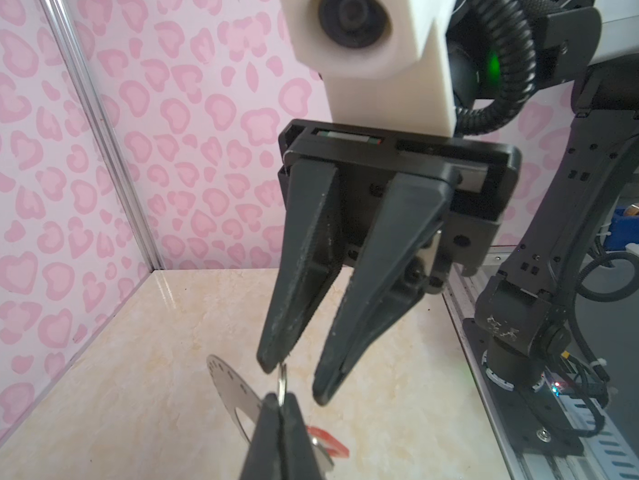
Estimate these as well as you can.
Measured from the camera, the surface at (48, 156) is 54 centimetres away.
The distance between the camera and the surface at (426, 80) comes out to 11 centimetres.
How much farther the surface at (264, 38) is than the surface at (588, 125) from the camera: 24 centimetres.
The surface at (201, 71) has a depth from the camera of 61 centimetres.
